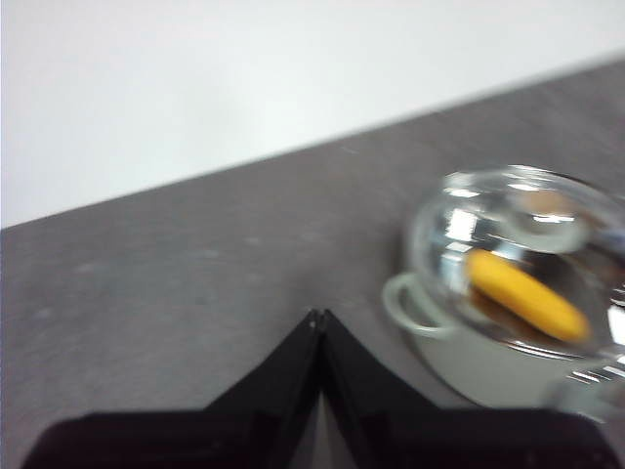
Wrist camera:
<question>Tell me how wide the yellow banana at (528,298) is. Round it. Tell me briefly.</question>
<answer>About 4 cm.</answer>
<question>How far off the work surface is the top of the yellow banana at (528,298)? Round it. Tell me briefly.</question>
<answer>Its top is 9 cm up.</answer>
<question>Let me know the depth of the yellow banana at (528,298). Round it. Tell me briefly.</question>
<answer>That's 46 cm.</answer>
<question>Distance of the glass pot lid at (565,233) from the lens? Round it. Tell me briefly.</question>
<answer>I'd estimate 39 cm.</answer>
